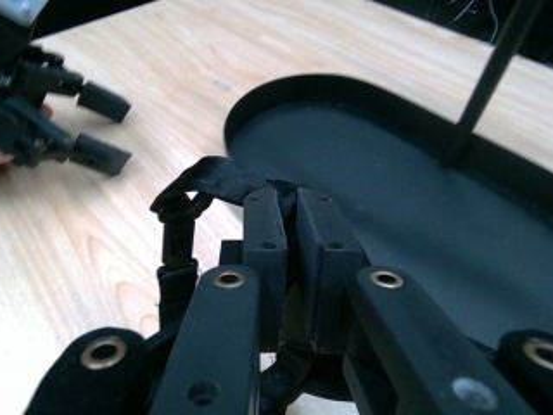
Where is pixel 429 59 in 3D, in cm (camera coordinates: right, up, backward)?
(16.4, 15.9, -41.2)

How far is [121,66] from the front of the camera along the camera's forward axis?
396mm

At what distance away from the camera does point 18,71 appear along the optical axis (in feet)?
0.83

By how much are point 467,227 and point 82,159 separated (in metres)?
0.27

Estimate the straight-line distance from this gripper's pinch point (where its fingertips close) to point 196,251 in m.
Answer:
0.15

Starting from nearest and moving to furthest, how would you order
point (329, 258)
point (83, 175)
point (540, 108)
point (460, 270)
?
point (329, 258) → point (460, 270) → point (83, 175) → point (540, 108)

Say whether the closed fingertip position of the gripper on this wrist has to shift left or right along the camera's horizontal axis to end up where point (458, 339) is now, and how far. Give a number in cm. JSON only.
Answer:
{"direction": "right", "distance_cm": 2.4}

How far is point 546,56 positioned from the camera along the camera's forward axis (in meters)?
1.33

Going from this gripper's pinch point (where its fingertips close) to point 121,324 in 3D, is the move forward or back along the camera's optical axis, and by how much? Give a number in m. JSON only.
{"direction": "forward", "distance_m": 0.100}

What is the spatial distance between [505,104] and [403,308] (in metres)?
0.37

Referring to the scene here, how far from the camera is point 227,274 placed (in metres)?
0.07

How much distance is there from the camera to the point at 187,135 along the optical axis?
0.32m

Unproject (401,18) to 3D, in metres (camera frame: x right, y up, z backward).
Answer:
(0.155, 0.236, -0.475)

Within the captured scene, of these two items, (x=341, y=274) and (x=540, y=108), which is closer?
(x=341, y=274)

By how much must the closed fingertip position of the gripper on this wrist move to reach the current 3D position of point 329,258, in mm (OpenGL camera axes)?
(8, -4, 37)

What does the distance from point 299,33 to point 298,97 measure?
146mm

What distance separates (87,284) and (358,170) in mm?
209

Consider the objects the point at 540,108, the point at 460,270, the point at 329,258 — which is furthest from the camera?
the point at 540,108

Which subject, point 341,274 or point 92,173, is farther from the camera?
point 92,173

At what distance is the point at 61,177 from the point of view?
28.7cm

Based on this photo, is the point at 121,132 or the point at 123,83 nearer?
the point at 121,132

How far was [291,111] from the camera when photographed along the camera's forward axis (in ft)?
1.13

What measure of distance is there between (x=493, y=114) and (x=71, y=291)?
0.37 meters

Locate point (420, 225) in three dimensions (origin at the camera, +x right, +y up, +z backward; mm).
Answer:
(98, -12, -262)

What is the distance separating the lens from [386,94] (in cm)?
31.5

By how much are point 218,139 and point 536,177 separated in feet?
0.77

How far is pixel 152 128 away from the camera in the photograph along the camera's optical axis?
329 millimetres
